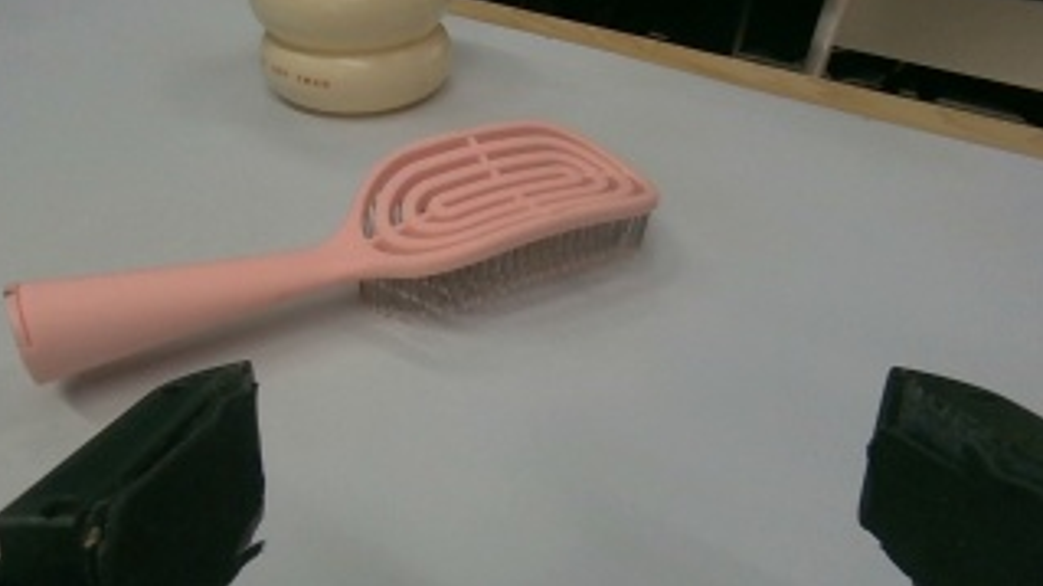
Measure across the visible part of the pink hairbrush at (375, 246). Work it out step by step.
Real size ≈ 21.0 cm
Edges: (28, 365), (619, 163)
Apparent size = √((619 - 28)² + (365 - 163)²) = 625 px
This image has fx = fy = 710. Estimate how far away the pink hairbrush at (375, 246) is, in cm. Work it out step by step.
Depth = focal length · real size / apparent size = 710 · 21.0 / 625 = 23.9 cm
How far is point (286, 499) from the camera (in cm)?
19.4
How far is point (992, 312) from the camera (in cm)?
25.8
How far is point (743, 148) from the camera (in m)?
0.349
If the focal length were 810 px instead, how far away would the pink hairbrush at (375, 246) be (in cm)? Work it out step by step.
Depth = focal length · real size / apparent size = 810 · 21.0 / 625 = 27.2 cm
